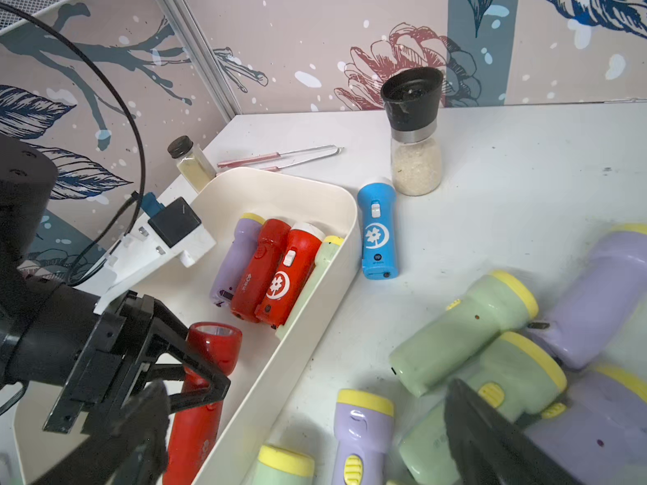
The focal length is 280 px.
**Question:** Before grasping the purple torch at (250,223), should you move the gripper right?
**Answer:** no

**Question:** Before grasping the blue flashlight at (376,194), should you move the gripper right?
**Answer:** yes

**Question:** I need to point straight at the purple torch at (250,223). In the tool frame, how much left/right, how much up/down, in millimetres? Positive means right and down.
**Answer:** [-80, 67]

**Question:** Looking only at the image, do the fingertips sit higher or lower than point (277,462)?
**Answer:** higher

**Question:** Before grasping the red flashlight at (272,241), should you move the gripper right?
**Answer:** no

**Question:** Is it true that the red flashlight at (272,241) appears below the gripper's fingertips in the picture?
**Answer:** no

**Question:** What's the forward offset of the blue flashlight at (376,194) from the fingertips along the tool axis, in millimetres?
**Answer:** 258

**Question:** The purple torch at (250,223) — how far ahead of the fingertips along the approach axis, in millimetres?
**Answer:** 281

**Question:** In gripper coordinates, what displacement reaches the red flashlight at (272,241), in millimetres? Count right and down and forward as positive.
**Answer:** [-46, 72, 244]

